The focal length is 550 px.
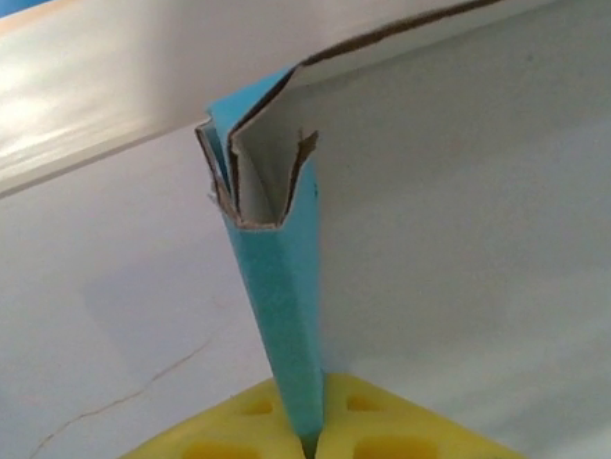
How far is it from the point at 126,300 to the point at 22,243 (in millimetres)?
139

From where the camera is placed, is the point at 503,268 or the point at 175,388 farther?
the point at 175,388

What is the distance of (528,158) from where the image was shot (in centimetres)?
8.7

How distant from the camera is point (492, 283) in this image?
0.329 feet

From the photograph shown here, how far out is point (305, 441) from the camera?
7.1cm

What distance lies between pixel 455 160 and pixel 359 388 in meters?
0.039

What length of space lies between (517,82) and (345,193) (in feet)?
0.099

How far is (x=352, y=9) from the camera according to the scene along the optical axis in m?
0.485

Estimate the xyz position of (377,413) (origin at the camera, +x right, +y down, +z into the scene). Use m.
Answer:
(0.010, 0.026, 0.078)

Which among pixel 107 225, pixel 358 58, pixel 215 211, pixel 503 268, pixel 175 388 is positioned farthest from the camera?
pixel 107 225

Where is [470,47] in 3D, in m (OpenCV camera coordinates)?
(0.023, -0.025, 0.075)

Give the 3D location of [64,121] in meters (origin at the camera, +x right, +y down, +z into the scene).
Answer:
(-0.208, -0.094, 0.465)

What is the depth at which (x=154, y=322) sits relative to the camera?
0.258 metres

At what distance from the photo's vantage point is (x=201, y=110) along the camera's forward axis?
492 mm

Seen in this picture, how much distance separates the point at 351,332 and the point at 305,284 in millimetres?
36

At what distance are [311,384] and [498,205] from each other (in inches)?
1.78

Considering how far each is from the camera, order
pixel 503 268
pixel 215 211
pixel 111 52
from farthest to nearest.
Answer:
pixel 111 52 → pixel 215 211 → pixel 503 268

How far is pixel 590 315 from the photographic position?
11.3 cm

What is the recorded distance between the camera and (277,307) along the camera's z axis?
61 millimetres

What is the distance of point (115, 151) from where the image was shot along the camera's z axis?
0.482m

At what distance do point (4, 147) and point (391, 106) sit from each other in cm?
47.5

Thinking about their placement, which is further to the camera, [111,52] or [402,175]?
[111,52]

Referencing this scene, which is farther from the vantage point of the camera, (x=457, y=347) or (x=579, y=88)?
(x=457, y=347)
